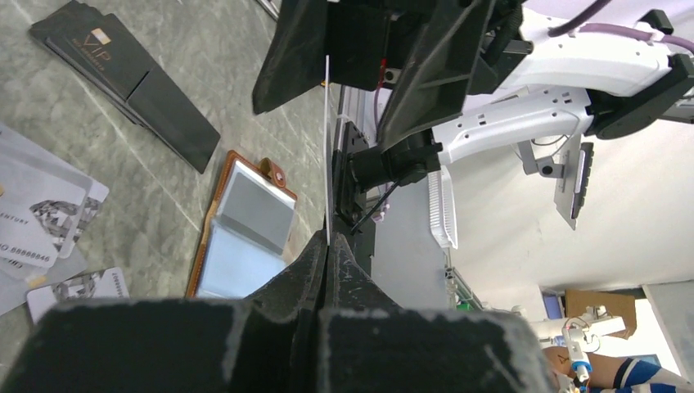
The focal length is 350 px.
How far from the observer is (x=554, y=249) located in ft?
5.806

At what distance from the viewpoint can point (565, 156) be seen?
79.1 centimetres

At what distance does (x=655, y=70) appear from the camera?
1.162 ft

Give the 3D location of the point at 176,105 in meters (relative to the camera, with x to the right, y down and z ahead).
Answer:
(-0.150, -0.083, 0.311)

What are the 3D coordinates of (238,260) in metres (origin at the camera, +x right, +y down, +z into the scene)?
(-0.097, 0.056, 0.318)

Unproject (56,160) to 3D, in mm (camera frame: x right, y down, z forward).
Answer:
(-183, -24, 221)

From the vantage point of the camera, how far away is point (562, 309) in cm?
224.3

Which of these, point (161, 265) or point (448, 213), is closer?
point (161, 265)

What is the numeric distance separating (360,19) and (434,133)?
299 mm

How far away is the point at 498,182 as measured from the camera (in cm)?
131.7

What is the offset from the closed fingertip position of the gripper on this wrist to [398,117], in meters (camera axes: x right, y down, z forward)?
(0.030, -0.054, 0.012)

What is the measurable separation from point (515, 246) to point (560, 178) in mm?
1006

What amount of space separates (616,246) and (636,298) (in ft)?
2.483

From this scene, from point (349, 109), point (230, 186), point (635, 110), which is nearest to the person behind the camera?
point (230, 186)

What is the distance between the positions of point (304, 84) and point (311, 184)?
0.873 feet

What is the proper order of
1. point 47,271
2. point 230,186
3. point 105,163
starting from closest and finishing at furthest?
point 47,271
point 105,163
point 230,186

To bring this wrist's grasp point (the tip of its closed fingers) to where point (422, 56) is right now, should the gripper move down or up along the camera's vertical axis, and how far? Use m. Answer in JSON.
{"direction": "up", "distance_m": 0.083}

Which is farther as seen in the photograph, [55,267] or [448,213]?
[448,213]

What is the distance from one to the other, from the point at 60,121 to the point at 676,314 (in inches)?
113.06

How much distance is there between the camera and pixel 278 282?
0.294 feet

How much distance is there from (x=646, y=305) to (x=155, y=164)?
279.1cm

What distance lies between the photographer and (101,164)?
0.249 meters

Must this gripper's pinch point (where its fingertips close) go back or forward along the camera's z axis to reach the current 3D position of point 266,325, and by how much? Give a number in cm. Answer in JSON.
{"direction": "back", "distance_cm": 10.9}

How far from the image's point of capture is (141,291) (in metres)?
0.250

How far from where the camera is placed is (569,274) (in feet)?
6.742

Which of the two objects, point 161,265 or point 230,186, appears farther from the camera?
point 230,186

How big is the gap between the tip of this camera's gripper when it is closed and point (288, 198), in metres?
0.253
